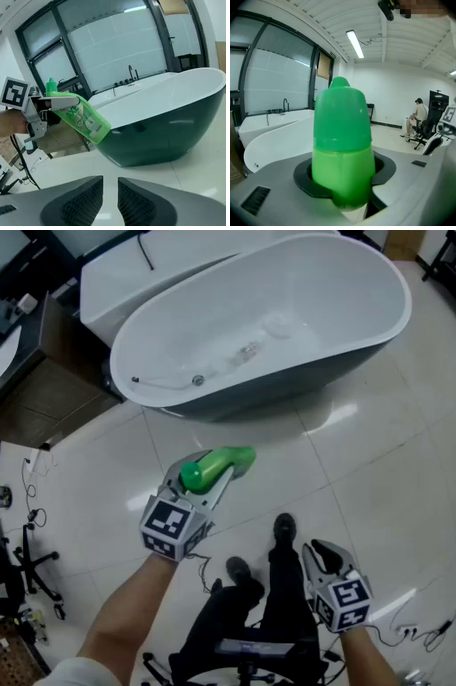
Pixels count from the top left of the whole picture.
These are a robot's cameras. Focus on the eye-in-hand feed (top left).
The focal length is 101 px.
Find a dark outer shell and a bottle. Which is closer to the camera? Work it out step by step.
Dark outer shell: pixel (188, 112), depth ≈ 47.7 cm
Bottle: pixel (76, 117), depth ≈ 27.5 cm
Compare the depths: 27.5 < 47.7
Closer: bottle
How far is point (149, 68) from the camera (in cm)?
161.2
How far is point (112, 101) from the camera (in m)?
1.118
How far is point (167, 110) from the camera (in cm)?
49.3
